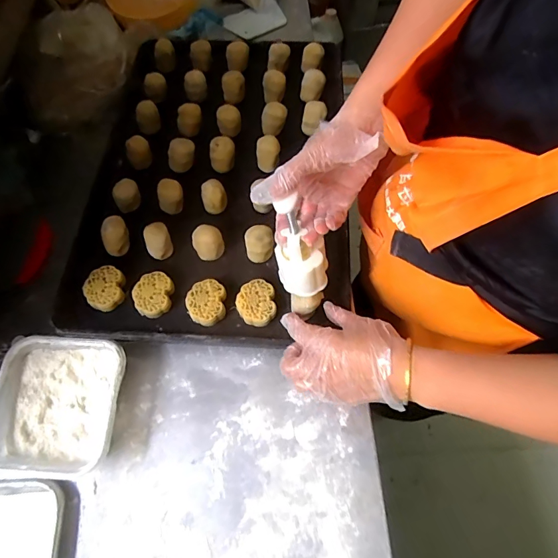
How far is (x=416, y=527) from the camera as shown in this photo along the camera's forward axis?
1.300 meters

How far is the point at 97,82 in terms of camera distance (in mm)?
707

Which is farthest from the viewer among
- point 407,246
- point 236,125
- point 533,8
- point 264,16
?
point 264,16

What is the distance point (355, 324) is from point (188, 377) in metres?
0.263

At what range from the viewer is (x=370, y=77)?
0.386 metres

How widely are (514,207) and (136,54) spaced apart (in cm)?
75.7

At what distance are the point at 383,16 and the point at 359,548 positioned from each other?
1.824 meters

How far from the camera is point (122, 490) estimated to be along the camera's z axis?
53.4cm

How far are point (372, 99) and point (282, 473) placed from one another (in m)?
0.462

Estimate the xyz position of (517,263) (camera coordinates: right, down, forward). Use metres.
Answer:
(0.160, -0.012, 0.269)

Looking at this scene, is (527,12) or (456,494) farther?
(456,494)

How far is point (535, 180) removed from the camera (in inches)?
8.84

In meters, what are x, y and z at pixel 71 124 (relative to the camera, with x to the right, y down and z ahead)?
(-0.408, -0.307, 0.748)

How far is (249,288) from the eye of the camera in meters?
0.554

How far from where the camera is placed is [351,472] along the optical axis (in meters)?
0.540

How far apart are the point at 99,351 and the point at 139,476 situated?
16.7cm

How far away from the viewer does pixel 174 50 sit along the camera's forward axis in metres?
0.738

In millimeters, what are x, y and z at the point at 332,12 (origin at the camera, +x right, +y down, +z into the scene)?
(232, -1151, 1594)

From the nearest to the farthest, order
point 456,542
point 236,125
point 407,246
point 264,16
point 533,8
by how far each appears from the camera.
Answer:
point 533,8, point 407,246, point 236,125, point 264,16, point 456,542

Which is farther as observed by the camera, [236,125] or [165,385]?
[236,125]

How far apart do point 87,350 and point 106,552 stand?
0.238 metres

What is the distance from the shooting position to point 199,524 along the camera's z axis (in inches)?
20.50

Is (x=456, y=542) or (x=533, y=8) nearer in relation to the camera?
(x=533, y=8)
